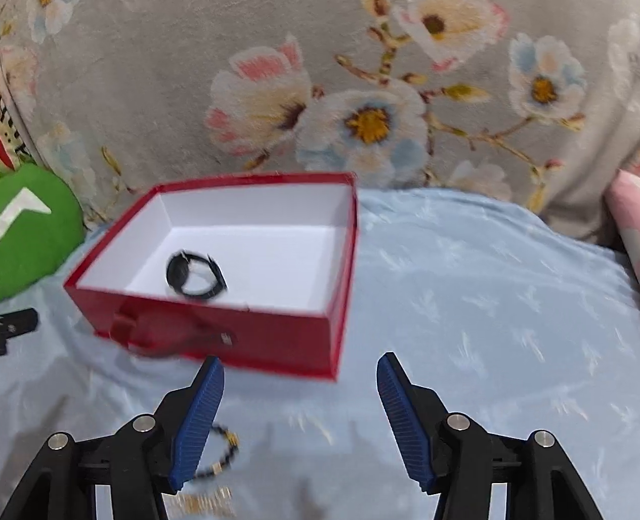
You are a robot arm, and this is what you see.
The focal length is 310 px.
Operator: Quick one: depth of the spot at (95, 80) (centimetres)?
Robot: 37.3 cm
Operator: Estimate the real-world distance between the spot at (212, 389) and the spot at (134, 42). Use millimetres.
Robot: 523 mm
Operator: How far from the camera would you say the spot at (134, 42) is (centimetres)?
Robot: 33.9 cm
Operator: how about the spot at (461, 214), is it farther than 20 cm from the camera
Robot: yes
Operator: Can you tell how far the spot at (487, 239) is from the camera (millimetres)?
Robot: 427 mm
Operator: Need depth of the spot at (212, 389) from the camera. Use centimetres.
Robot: 9.2 cm
